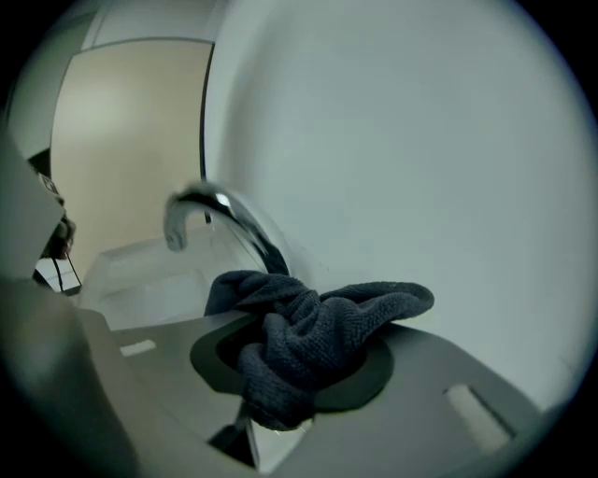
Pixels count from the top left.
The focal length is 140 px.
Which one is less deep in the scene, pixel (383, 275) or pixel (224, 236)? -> pixel (383, 275)
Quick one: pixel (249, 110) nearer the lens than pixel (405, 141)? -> no
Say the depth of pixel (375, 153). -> 107 millimetres
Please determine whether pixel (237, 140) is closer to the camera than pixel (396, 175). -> no
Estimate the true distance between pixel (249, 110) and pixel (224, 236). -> 397 millimetres
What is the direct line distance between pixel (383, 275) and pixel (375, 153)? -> 119 millimetres
